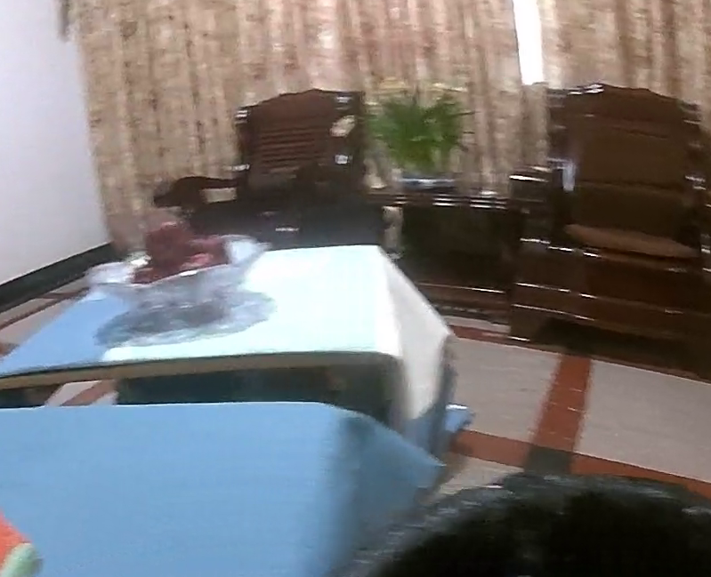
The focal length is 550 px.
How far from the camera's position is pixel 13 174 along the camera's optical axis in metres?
3.10

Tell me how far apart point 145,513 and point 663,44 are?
2681 millimetres

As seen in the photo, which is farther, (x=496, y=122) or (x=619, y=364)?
(x=496, y=122)

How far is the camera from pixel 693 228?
72.68 inches

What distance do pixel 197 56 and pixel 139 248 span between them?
1.49 metres

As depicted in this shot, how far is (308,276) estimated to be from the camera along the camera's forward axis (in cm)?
94.2

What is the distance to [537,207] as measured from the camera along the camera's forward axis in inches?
74.28

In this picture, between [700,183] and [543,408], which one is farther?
[700,183]

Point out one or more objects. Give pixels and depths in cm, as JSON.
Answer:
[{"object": "black bin", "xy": [454, 532], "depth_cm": 28.2}]

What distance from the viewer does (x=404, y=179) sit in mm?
2235

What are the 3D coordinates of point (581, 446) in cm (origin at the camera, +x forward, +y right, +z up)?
(126.0, 58.2, -36.5)

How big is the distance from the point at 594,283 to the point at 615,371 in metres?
0.30

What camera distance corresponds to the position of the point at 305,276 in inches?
37.12

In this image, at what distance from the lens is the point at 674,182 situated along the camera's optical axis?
6.609ft

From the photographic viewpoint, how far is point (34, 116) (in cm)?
322.5

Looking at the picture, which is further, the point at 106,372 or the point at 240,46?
the point at 240,46

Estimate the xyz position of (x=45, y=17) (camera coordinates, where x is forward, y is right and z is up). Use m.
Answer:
(3.229, -2.100, 2.176)

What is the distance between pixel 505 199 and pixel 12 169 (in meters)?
3.02
